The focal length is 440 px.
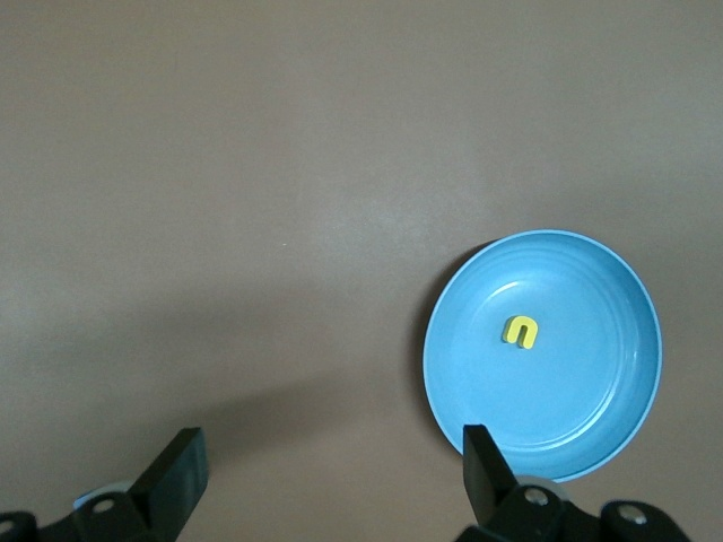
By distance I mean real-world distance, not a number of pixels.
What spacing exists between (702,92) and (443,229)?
26.6cm

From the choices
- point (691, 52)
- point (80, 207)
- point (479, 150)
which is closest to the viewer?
point (80, 207)

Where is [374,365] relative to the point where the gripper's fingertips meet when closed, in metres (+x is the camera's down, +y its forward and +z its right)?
(0.013, 0.179, 0.019)

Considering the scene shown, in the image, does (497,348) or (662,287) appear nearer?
(497,348)

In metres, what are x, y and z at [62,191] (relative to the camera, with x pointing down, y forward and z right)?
(-0.059, 0.313, -0.218)

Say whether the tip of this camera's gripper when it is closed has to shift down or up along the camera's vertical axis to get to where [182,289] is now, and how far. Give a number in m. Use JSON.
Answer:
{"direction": "up", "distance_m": 0.047}

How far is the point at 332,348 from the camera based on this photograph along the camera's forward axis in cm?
33.9

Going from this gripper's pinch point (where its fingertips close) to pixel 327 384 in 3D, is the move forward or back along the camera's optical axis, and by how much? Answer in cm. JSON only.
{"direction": "forward", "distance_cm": 17.4}

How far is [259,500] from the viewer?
1.087 feet

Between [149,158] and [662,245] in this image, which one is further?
[662,245]

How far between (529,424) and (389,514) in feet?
0.436

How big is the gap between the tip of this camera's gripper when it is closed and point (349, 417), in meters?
0.184

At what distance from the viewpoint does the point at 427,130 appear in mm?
349

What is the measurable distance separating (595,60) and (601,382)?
27.1 cm

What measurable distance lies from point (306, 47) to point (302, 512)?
1.178ft

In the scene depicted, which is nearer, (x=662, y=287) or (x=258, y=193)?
(x=258, y=193)

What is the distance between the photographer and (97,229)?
0.316 meters

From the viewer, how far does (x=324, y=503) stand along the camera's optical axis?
0.338 metres

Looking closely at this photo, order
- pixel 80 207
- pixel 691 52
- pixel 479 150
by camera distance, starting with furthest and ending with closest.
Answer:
pixel 691 52
pixel 479 150
pixel 80 207

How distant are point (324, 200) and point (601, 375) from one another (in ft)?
0.872

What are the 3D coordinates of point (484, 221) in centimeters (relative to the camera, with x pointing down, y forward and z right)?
(-4.1, 35.5, 9.8)

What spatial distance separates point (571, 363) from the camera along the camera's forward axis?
0.356 metres

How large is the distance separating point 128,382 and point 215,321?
76 mm

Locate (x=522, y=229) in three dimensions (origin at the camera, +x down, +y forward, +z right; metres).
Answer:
(-0.036, 0.360, 0.131)

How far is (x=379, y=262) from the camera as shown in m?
0.344

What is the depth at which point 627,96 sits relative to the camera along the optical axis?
37.2cm

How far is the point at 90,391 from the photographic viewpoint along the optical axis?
1.036 feet
